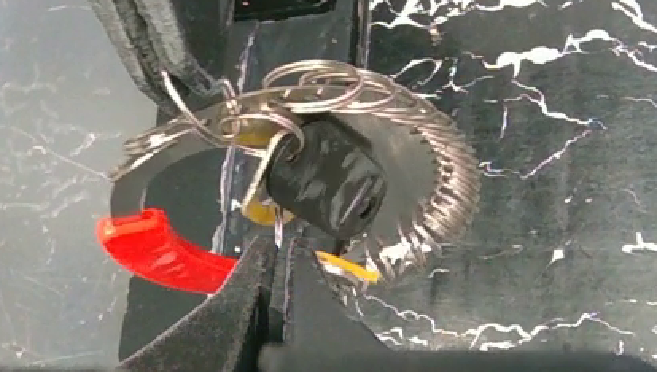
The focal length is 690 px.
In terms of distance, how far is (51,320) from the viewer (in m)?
0.398

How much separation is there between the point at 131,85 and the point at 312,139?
0.302 m

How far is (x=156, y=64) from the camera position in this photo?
0.121m

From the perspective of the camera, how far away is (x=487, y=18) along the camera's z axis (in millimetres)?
349

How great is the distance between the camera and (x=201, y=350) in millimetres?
84

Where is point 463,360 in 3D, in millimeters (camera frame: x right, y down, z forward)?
(7, 9, 34)

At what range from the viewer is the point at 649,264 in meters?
0.291

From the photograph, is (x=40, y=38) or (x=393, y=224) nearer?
(x=393, y=224)

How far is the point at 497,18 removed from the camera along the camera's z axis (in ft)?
1.137

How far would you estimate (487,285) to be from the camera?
1.026 ft

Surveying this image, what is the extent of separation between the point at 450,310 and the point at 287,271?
0.210 m

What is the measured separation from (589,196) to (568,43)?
0.076 m

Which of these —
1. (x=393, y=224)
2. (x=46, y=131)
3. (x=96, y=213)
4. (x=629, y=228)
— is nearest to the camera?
(x=393, y=224)

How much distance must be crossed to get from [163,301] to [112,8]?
0.903ft

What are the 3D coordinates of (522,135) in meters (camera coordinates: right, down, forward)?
(0.091, -0.024, 0.326)

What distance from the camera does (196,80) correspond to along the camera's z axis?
4.81 inches

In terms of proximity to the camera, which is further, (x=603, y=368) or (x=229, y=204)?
(x=229, y=204)

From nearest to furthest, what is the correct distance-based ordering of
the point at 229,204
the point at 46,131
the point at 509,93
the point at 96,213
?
the point at 509,93 → the point at 229,204 → the point at 96,213 → the point at 46,131

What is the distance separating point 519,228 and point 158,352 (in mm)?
253

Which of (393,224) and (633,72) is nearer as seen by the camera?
(393,224)

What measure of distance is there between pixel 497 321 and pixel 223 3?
0.721ft

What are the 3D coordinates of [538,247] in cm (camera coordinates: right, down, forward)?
(9.3, 2.7, 30.9)

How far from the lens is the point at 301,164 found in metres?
0.153
